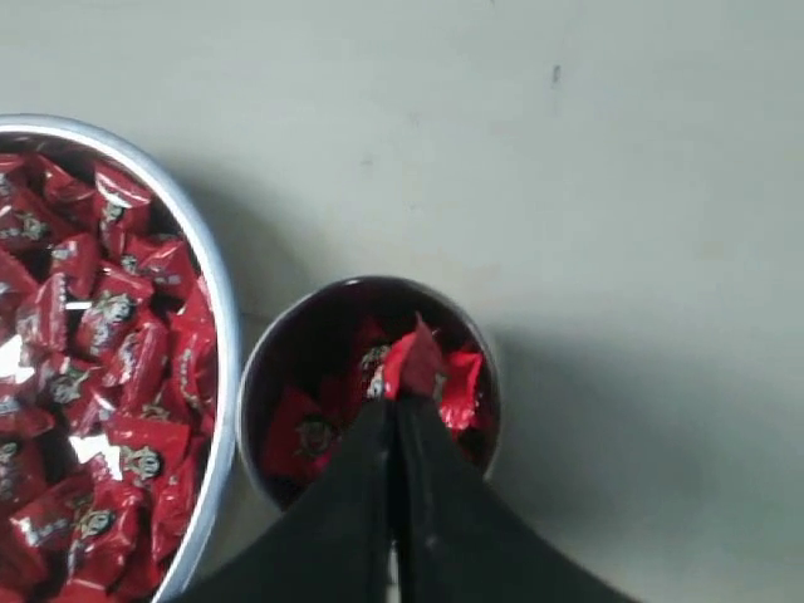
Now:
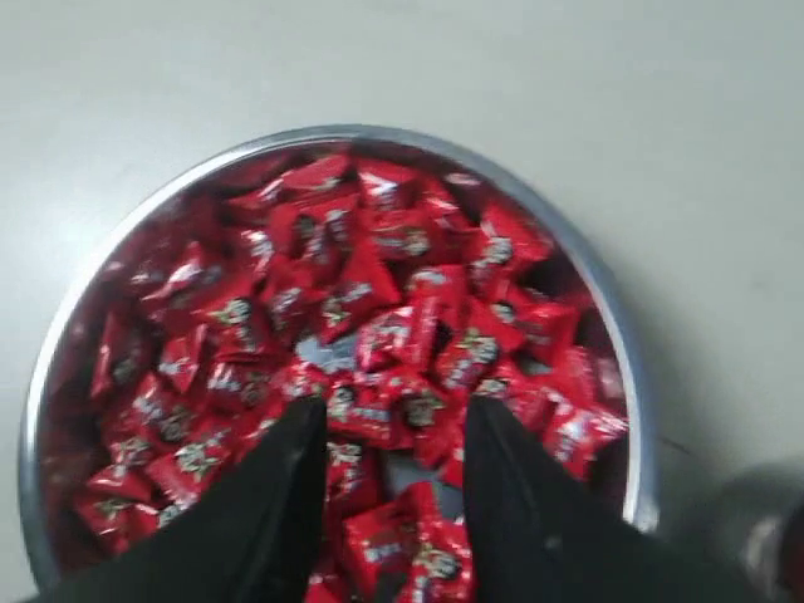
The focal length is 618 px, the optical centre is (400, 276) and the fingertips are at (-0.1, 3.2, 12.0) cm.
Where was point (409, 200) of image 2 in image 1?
[25, 186]
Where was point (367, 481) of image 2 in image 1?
[27, 472]
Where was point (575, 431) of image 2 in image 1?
[190, 353]
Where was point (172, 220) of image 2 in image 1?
out of view
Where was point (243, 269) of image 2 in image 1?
out of view
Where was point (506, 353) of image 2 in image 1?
[140, 304]
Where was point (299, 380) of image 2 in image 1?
out of view
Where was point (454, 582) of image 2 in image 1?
[107, 533]
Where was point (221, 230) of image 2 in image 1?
out of view
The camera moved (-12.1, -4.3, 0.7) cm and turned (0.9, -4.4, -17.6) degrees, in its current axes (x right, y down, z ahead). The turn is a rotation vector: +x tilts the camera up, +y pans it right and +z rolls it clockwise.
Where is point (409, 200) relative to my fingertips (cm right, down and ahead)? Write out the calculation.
In image 1: (25, 186)
Lens distortion: small
With the camera's turn undone = (25, 186) rotated by (-0.9, 4.4, 17.6) degrees = (128, 102)
Shift in x = 128 - 409 = -281 px
Pixels from centre = 128 - 400 = -272 px
Depth = (focal length * move right - pixels from centre * move ahead) / shift = (618 * (-12.1) - (-272) * 0.7) / (-281) = (-7477.8 - (-190.4)) / (-281) = -7287.4 / (-281) = 25.9 cm
Right of the camera = (x - centre x) * depth / focal length = (409 - 400) * 25.9 / 618 = 0.4 cm
Down from the camera = (y - centre y) * depth / focal length = (200 - 276) * 25.9 / 618 = -3.2 cm
From the fingertips = (right, down, depth) - fingertips = (0.4, -3.2, 25.9) - (-0.1, 3.2, 12.0) = (0.5, -6.4, 13.9) cm
Would the fingertips close on that exact spot? no
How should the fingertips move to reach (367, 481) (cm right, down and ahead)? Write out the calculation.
In image 1: (27, 472)
Lens distortion: small
With the camera's turn undone = (27, 472) rotated by (-0.9, 4.4, 17.6) degrees = (47, 363)
Shift in x = 47 - 367 = -320 px
Pixels from centre = 47 - 400 = -353 px
Depth = (focal length * move right - pixels from centre * move ahead) / shift = (618 * (-12.1) - (-353) * 0.7) / (-320) = (-7477.8 - (-247.1)) / (-320) = -7230.7 / (-320) = 22.6 cm
Right of the camera = (x - centre x) * depth / focal length = (367 - 400) * 22.6 / 618 = -1.2 cm
Down from the camera = (y - centre y) * depth / focal length = (481 - 276) * 22.6 / 618 = 7.5 cm
From the fingertips = (right, down, depth) - fingertips = (-1.2, 7.5, 22.6) - (-0.1, 3.2, 12.0) = (-1.1, 4.3, 10.6) cm
Would the fingertips close on that exact spot? no
